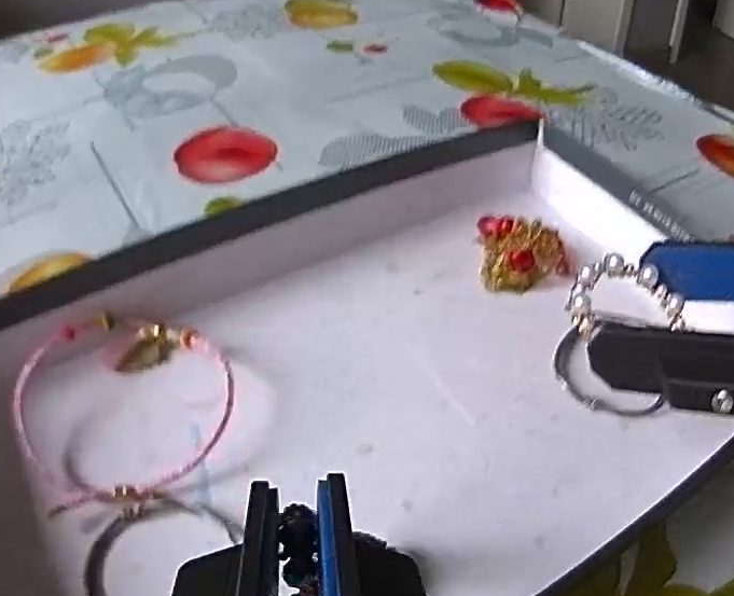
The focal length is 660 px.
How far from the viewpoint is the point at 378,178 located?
0.27m

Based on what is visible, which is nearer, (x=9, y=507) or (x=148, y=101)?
(x=9, y=507)

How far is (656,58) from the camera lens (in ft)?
7.80

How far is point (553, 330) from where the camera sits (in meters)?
0.25

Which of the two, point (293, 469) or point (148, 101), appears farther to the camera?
point (148, 101)

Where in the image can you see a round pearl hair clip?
(608,295)

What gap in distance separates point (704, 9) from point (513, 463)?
3.43 m

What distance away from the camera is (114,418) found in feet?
0.70

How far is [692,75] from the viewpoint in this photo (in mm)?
2320

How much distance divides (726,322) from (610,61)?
0.969 ft

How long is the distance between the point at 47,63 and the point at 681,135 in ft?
1.50

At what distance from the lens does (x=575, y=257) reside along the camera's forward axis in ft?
0.94

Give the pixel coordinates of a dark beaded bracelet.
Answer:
(298, 554)

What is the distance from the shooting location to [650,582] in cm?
18.1

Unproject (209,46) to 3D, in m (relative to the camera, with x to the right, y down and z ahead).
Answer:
(-0.112, -0.186, 0.454)

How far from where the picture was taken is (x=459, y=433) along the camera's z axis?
8.53 inches

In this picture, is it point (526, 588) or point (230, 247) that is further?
point (230, 247)

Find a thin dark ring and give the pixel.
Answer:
[112,576]

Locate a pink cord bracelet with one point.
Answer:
(128, 403)

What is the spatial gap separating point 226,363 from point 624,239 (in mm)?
179

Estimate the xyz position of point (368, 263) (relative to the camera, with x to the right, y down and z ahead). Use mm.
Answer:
(1, -14, 276)
